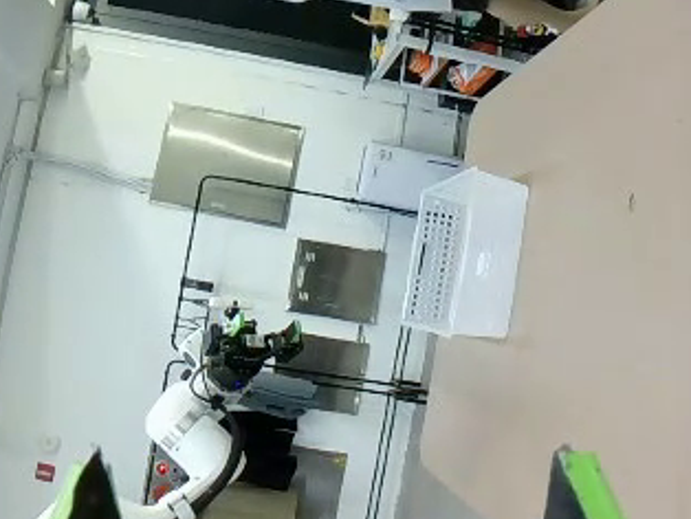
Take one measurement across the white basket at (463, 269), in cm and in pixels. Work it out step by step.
True span ~ 19.6 cm
Edge pixels: (453, 332), (478, 169)
Apparent span = sqrt((478 - 453)**2 + (332 - 169)**2) = 165 px
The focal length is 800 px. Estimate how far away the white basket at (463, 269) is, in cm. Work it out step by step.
Depth = focal length * true span / apparent span = 800 * 19.6 / 165 = 95.0 cm
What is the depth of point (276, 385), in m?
4.118
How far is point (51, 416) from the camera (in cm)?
403.2
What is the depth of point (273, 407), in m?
4.146
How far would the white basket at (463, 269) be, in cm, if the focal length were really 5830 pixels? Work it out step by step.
Depth = focal length * true span / apparent span = 5830 * 19.6 / 165 = 692.5 cm
